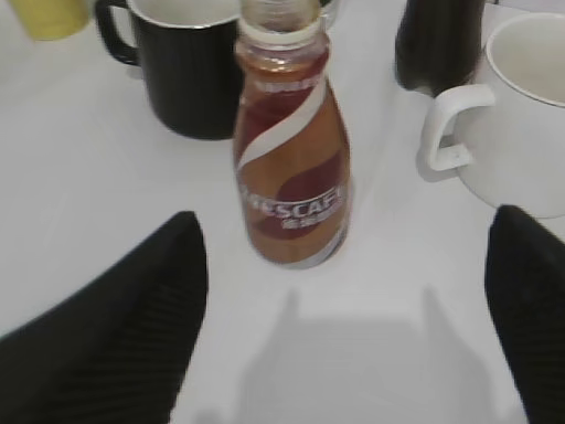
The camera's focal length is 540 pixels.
to avoid bumping into the cup, should the gripper go left or right? Format: JSON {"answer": "left"}
State whether the fingertips appear to the right or left of the bottle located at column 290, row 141 in the image. Format: JSON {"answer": "right"}
After a forward step of 7.9 inches, would the gripper's fingertips sit short of the cup? Format: JSON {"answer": false}
